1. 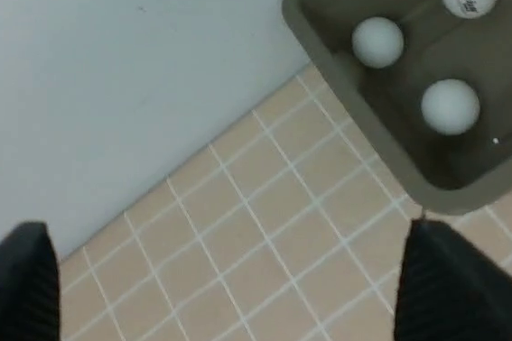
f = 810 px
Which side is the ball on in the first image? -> right
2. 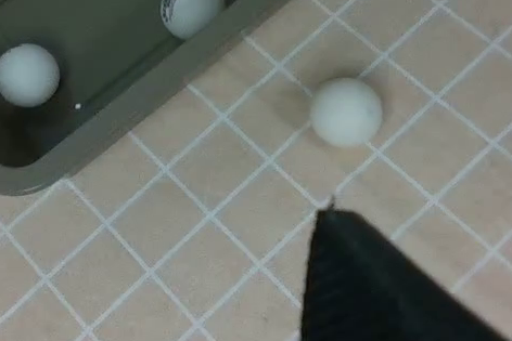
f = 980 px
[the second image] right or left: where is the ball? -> right
